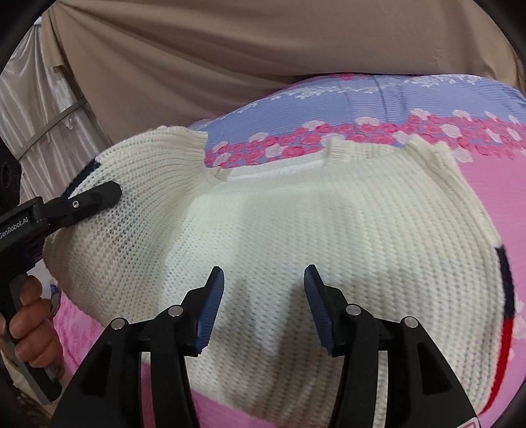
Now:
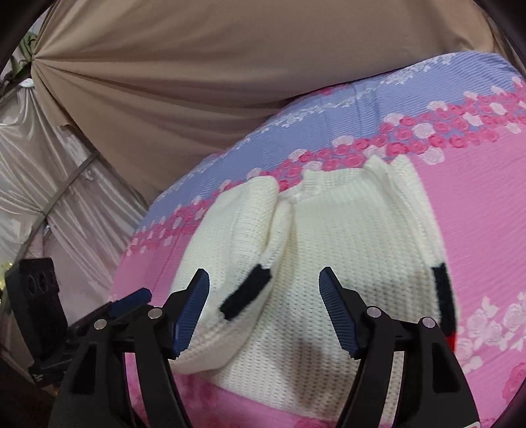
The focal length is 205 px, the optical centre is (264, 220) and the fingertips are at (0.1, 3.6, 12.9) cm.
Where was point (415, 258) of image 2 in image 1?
[478, 237]
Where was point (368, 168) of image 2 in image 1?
[411, 145]
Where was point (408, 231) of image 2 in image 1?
[466, 210]
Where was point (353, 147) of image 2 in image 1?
[380, 128]
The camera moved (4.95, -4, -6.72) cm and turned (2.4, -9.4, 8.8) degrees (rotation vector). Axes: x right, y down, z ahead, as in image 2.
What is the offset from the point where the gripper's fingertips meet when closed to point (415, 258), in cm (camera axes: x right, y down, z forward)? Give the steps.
Match in image 1: (478, 237)
Lens distortion: too large to triangulate
Depth by eye ≈ 13.0 cm
Right of the camera ≈ 12.2 cm
Down from the camera ≈ 3.1 cm
Offset = (right, down, depth) − fingertips = (12.2, 3.1, 13.0) − (0.1, 3.6, 12.9) = (12.1, -0.5, 0.1) cm
Is that point where the fingertips would close? no
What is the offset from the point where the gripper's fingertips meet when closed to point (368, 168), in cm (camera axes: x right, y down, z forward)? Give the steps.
Match in image 1: (411, 145)
Lens distortion: too large to triangulate
Depth by eye ≈ 21.9 cm
Right of the camera ≈ 12.6 cm
Down from the camera ≈ -6.3 cm
Offset = (right, down, depth) − fingertips = (12.6, -6.3, 21.9) − (0.1, 3.6, 12.9) = (12.5, -9.9, 9.0) cm
Is that point where the fingertips would close? no
